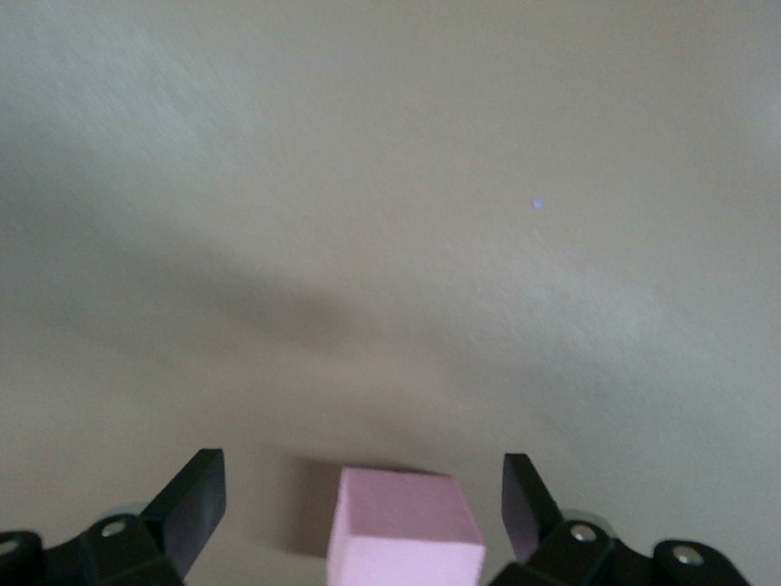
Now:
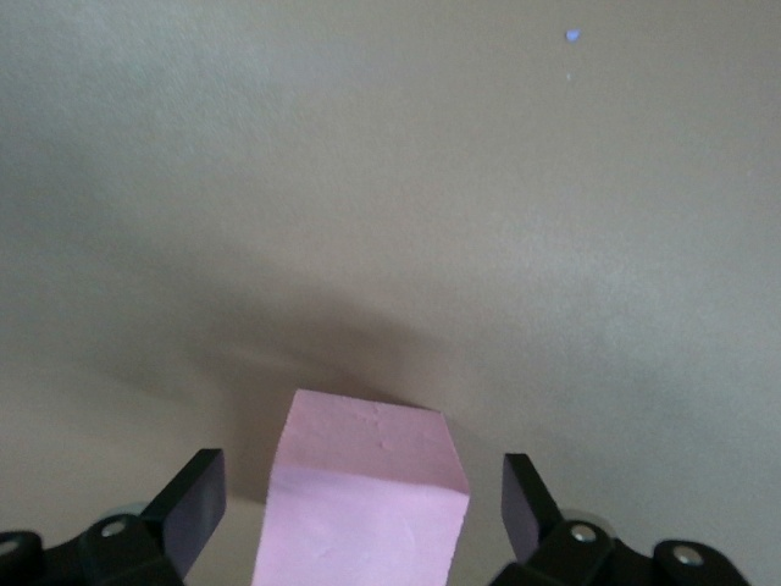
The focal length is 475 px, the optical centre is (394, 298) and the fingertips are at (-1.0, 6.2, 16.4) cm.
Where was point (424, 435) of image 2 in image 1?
[443, 498]
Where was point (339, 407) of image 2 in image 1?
[378, 481]
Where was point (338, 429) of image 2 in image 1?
[381, 500]
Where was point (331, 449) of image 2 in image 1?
[378, 518]
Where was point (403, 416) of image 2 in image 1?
[426, 484]
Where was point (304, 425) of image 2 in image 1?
[357, 500]
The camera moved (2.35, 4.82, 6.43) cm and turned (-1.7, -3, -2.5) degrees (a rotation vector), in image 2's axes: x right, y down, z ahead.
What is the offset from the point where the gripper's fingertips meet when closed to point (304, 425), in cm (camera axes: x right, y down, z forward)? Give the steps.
In image 1: (357, 500)
Lens distortion: small
Without the rotation = (357, 500) rotated by (1.7, 3, 2.5) degrees = (374, 482)
Disparity in x = 374 - 304 = 70 px
Pixels from centre = 374 - 394 = -20 px
Depth = (focal length · move right - pixels from centre · move ahead) / disparity = (475 · 2.35 - (-20) · 6.43) / 70 = (1116.25 - (-128.6)) / 70 = 1244.85 / 70 = 17.8 cm
Right of the camera = (x - centre x) · depth / focal length = (304 - 394) · 17.8 / 475 = -3.4 cm
Down from the camera = (y - centre y) · depth / focal length = (425 - 298) · 17.8 / 475 = 4.8 cm
Offset = (right, down, depth) - fingertips = (-3.4, 4.8, 17.8) - (-1.0, 6.2, 16.4) = (-2.4, -1.4, 1.4) cm
Between the fingers? no
